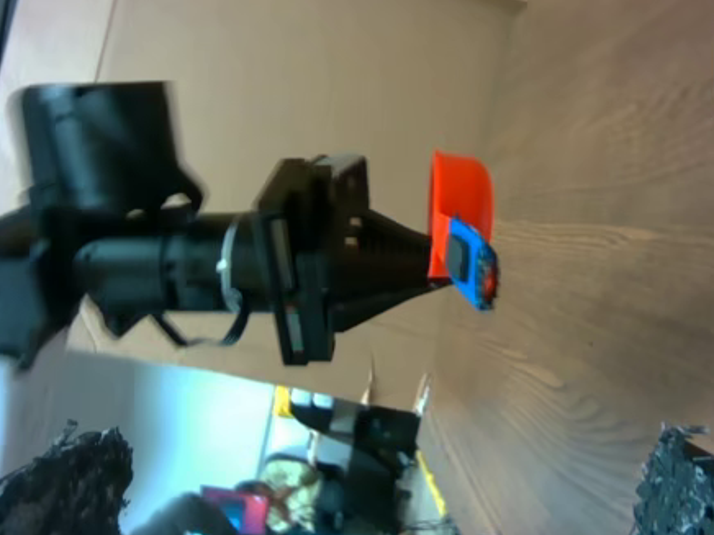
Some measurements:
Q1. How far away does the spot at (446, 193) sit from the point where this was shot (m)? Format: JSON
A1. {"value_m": 0.229}

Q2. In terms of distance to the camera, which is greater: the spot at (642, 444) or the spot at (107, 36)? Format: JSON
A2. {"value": "spot at (107, 36)"}

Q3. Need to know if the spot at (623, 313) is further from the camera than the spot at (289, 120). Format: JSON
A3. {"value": false}

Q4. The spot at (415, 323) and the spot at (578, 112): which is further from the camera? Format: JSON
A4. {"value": "spot at (415, 323)"}

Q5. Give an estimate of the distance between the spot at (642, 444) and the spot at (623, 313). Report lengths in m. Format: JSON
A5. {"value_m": 0.111}

